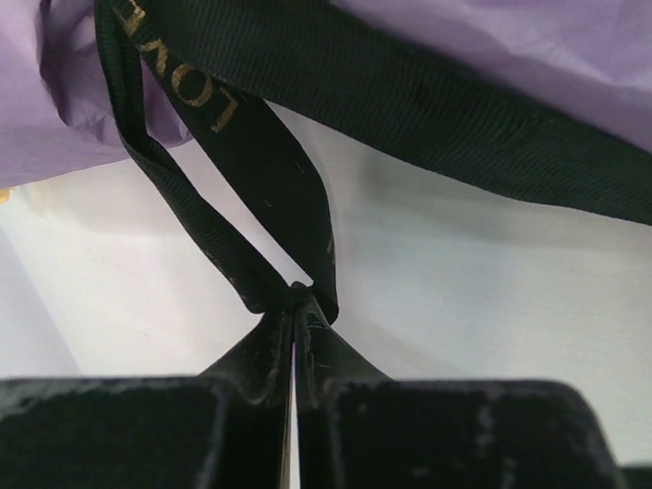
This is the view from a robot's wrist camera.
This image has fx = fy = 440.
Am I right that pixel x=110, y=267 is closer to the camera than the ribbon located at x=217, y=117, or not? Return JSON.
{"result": false}

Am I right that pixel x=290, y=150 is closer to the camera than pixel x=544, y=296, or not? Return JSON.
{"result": false}

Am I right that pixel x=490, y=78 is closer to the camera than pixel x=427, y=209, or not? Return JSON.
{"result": true}

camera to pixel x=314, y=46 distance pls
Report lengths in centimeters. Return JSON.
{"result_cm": 11}

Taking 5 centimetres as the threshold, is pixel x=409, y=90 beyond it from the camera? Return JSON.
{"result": true}

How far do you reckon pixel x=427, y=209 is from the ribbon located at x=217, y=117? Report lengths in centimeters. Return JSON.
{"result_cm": 7}

